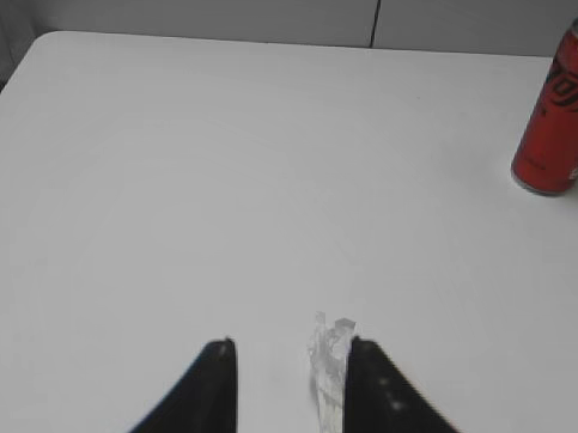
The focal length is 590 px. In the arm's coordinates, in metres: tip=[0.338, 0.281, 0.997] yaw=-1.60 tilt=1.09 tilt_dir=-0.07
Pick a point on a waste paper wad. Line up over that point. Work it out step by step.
Waste paper wad: at (332, 403)
Spot straight below the gripper: below the picture
Gap right in the picture ≈ 0.053 m
Gap up in the picture ≈ 0.113 m
Picture right, in the arm's axes = (cos(yaw), sin(yaw)) = (cos(-1.60), sin(-1.60)) = (-0.029, -1.000)
Picture up, in the arm's axes = (-sin(yaw), cos(yaw)) = (1.000, -0.029)
Move = gap right * picture right + gap up * picture up = 0.053 * (-0.029, -1.000) + 0.113 * (1.000, -0.029) = (0.111, -0.056) m
Goal = tip + move = (0.338, 0.281) + (0.111, -0.056) = (0.449, 0.225) m
Length of the move = sqrt(0.111^2 + (-0.056)^2) = 0.124 m
Already lined up (within 0.02 m)? 0.124 >= 0.02, so no
